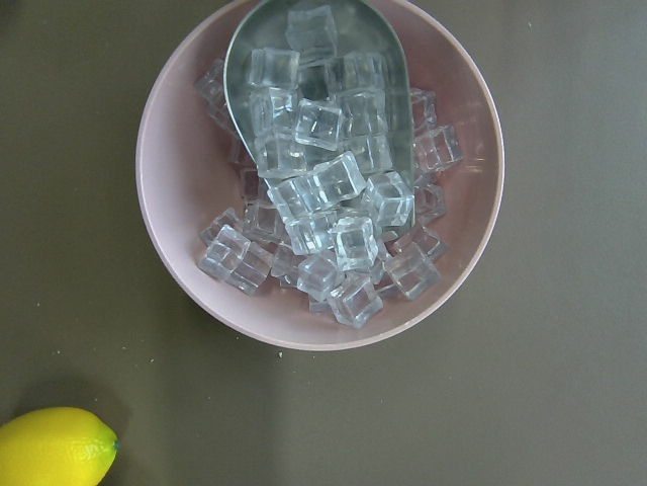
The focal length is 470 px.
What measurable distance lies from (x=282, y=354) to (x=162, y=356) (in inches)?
3.68

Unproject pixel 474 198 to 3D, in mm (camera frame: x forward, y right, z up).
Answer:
(280, 90, 25)

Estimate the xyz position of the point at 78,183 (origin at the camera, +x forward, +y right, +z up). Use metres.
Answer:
(0.358, -0.189, 0.044)

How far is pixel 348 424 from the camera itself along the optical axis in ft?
1.19

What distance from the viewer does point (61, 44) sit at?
35.3cm

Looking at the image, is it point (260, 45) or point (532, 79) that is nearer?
point (260, 45)

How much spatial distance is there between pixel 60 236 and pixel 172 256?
0.499 feet

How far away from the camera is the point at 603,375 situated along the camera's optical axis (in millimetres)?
355

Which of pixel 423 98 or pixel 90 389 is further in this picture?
pixel 90 389

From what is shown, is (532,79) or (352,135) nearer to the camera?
(352,135)

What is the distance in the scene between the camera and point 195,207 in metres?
0.31

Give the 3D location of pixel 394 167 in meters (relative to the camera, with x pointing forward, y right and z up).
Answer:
(0.266, 0.040, 0.042)

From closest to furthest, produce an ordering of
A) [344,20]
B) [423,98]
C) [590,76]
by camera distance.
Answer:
[344,20], [423,98], [590,76]

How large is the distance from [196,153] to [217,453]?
0.756 feet

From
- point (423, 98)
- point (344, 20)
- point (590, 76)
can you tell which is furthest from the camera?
point (590, 76)

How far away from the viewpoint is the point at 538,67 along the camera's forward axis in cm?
34.5

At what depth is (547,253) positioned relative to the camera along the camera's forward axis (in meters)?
0.35

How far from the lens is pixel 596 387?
1.166 feet

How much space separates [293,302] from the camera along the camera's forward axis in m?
0.31

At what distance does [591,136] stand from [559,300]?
4.89 inches

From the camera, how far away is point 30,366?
36.5 cm

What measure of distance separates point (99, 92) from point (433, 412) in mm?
353

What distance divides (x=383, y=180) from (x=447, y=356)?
0.17 m
